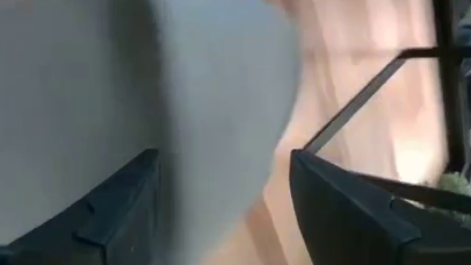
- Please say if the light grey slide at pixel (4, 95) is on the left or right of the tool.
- Left.
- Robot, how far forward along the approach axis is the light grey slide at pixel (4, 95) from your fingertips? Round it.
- 3 centimetres.
